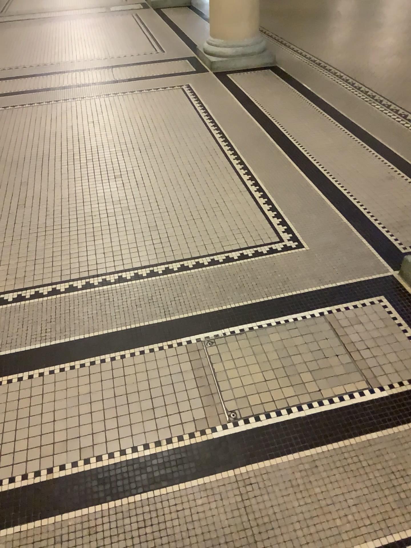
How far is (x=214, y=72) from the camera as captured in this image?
16.4 feet

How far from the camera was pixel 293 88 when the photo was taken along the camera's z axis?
4.49m

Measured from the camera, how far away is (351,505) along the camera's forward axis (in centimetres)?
136

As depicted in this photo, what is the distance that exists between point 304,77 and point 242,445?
426 cm

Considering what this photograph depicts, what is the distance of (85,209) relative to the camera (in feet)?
9.14

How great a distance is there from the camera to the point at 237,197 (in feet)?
9.29

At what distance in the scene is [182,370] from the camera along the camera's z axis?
1.79 metres

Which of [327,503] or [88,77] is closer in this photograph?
[327,503]

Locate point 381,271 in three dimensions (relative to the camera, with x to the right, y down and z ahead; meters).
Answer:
(0.85, 0.02, 2.18)

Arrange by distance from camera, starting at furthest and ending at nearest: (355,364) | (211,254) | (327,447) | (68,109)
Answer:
(68,109) → (211,254) → (355,364) → (327,447)

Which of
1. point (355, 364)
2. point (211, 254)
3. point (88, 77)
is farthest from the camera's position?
point (88, 77)

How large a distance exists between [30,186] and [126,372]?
72.3 inches

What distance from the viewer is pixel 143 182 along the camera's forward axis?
3.03 metres

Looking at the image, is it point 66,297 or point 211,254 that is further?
point 211,254

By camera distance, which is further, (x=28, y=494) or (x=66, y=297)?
(x=66, y=297)

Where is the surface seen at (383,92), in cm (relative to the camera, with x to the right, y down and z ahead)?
(166, -164, 422)

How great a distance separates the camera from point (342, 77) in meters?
4.66

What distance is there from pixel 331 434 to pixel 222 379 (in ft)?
1.44

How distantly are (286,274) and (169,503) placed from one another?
1205 millimetres

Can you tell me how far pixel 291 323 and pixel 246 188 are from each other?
121cm

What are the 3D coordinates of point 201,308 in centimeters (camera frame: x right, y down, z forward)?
(-2, 18, 206)

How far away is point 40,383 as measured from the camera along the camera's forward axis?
1.76 m

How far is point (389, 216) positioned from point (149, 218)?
1.37 metres
